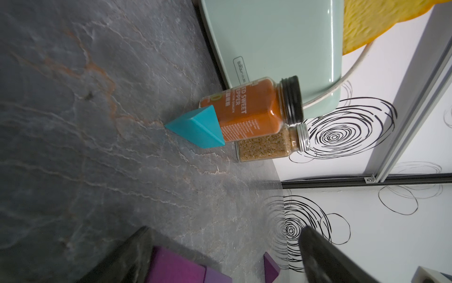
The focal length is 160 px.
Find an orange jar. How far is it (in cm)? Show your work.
Position in the image: (255, 107)
Edges: (246, 84), (262, 135)
Apparent span = √((262 − 246)² + (135 − 84)²) = 53 px
Actual span ≈ 5.2 cm
Depth = focal length × actual span ÷ apparent span = 160 × 5.2 ÷ 53 = 15.7 cm
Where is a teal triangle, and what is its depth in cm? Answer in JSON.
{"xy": [196, 126], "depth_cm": 12.8}
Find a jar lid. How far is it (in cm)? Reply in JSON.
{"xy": [291, 85], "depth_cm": 13.8}
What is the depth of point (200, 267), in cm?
12.5
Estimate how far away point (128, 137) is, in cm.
10.2
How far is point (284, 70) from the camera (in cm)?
20.7
